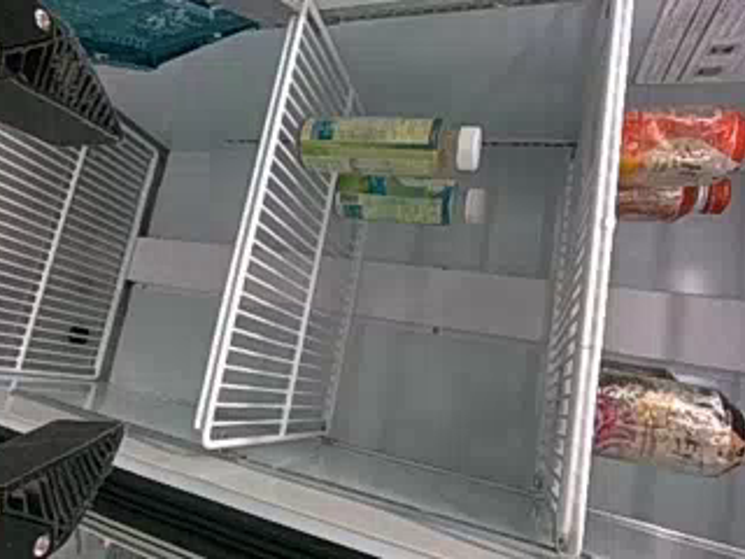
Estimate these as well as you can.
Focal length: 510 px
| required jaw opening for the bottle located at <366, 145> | 51 millimeters |
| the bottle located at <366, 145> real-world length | 174 millimeters |
